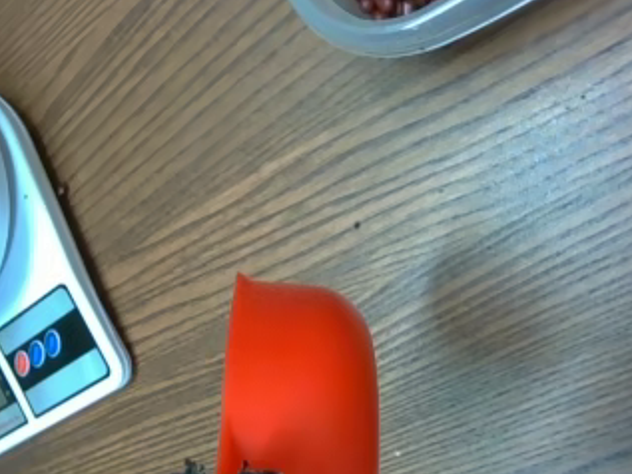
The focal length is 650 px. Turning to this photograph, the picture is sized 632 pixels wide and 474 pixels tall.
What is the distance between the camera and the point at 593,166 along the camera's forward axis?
0.250m

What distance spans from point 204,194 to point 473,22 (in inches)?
6.24

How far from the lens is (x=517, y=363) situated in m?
0.261

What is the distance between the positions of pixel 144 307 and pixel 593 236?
8.29 inches

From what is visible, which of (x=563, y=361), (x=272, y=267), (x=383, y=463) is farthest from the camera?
(x=272, y=267)

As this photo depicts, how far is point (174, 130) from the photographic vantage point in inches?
12.75

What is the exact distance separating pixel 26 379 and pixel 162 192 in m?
0.134

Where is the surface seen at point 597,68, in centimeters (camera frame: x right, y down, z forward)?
(9.9, -6.0, 25.0)

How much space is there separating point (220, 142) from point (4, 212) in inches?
4.87

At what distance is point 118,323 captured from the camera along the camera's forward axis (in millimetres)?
340

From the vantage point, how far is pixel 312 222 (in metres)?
0.294

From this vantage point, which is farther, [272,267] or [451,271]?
[272,267]

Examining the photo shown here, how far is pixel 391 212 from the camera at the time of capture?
280mm

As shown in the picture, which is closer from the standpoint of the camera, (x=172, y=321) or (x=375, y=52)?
(x=375, y=52)

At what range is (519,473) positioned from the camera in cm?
26.0

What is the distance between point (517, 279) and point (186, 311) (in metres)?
0.156

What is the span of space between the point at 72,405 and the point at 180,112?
0.167 metres

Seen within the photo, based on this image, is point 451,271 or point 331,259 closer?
point 451,271

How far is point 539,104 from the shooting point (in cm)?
25.7

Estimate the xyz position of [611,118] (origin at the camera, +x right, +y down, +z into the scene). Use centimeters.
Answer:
(10.4, -4.2, 24.8)

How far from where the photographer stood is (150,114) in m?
0.330

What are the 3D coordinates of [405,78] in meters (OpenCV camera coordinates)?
(0.036, -0.065, 0.277)

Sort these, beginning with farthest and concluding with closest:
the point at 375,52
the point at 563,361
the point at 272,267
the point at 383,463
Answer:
the point at 272,267, the point at 383,463, the point at 563,361, the point at 375,52
